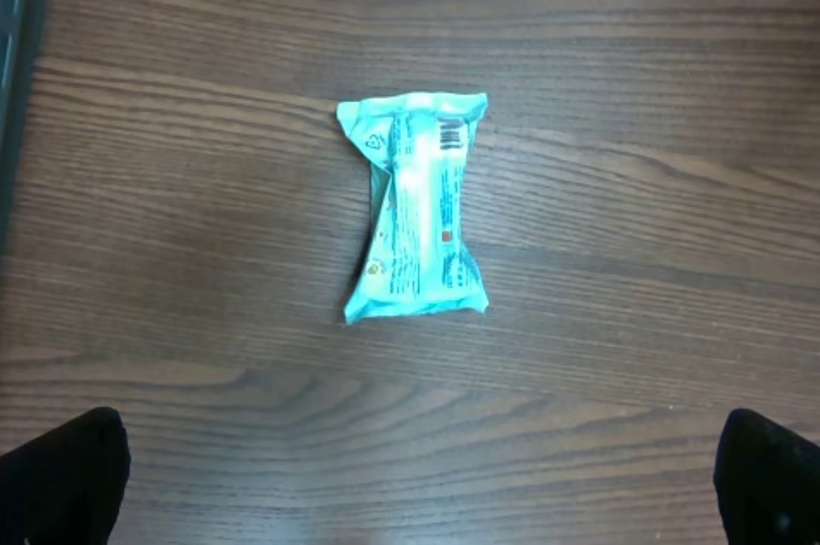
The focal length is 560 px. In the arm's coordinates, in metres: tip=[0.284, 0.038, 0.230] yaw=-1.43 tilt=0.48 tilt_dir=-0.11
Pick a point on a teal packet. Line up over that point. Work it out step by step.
Teal packet: at (413, 130)
Spot straight below the gripper: (361, 307)
Offset right in the image ≈ 0.027 m
Offset up in the image ≈ 0.096 m
Image right, in the arm's axes = (cos(yaw), sin(yaw)) = (cos(-1.43), sin(-1.43)) = (0.140, -0.990)
Image up, in the arm's axes = (-sin(yaw), cos(yaw)) = (0.990, 0.140)
Move = offset right × image right + offset up × image up = 0.027 × (0.140, -0.990) + 0.096 × (0.990, 0.140) = (0.099, -0.013) m
Target = tip + move = (0.284, 0.038) + (0.099, -0.013) = (0.383, 0.025) m
Length of the move = √(0.099² + (-0.013)²) = 0.100 m
Lined up before the move (within 0.02 m)? 0.100 ≥ 0.02, so no
